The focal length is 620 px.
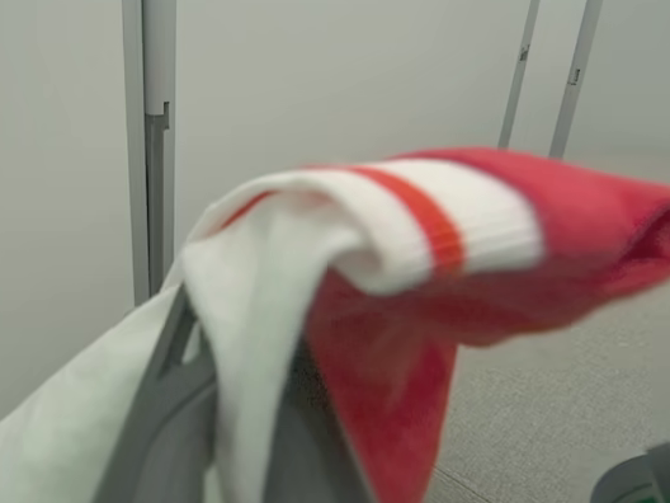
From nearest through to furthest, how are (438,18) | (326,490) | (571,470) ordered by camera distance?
(326,490)
(571,470)
(438,18)

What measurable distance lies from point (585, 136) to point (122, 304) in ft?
3.823

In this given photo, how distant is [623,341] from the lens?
0.580m

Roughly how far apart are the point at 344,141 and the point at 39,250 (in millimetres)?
552

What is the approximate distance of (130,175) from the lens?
0.695 metres

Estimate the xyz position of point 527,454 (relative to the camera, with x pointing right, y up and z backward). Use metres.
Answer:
(0.131, -0.141, -0.458)

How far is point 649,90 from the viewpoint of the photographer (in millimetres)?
1365

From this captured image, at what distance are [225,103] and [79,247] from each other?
263 mm

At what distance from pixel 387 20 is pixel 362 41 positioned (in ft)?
0.239

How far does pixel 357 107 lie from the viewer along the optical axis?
1026 mm

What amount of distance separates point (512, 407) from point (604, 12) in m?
1.170

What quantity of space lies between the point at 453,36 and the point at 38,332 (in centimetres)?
91.4

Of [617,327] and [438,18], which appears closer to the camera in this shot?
[617,327]

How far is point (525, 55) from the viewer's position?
1.508 meters

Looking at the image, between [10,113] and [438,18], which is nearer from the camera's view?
[10,113]

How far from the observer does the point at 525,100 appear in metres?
1.563

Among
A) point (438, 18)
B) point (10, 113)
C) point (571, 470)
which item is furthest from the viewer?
point (438, 18)

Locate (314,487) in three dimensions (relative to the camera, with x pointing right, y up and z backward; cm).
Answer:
(-0.2, -2.5, -6.7)

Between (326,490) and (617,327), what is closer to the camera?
(326,490)

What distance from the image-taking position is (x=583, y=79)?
146.7cm

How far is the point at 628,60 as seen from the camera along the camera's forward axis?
54.32 inches

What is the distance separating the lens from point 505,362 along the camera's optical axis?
53.5 cm

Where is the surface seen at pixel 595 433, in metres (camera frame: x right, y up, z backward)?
(0.183, -0.129, -0.473)
